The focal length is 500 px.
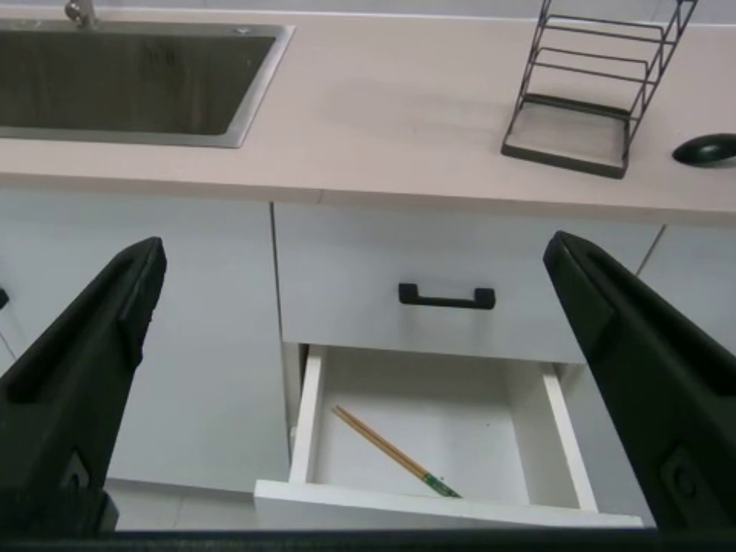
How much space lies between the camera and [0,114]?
81.7 cm

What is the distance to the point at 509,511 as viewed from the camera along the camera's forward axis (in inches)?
19.02

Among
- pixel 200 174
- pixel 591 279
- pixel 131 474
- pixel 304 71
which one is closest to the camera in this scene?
pixel 591 279

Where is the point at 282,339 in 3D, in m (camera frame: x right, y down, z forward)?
(-0.100, 0.076, 0.598)

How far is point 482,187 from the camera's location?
1.528 feet

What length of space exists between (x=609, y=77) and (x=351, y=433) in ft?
1.963

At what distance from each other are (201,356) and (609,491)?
0.663 metres

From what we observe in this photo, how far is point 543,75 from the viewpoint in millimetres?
709

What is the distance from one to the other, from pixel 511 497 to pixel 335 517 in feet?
0.932

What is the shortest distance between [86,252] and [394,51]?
19.84 inches

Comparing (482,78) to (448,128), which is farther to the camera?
(482,78)

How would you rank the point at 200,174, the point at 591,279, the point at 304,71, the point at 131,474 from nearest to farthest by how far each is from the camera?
the point at 591,279, the point at 200,174, the point at 304,71, the point at 131,474

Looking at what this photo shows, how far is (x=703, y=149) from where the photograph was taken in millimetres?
521

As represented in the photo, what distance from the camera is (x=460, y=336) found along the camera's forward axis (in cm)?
58.9

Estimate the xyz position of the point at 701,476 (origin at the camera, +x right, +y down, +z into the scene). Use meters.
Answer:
(0.051, 0.031, 0.082)

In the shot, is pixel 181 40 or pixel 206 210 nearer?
pixel 206 210

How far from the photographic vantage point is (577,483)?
55.5cm

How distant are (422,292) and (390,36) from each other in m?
0.470

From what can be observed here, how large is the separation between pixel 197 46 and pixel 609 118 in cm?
58.7

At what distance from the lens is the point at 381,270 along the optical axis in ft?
1.722

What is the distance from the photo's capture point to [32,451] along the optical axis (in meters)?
0.067

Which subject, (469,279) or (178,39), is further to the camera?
(178,39)

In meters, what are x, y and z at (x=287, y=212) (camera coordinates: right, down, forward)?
(-0.075, -0.060, 0.477)
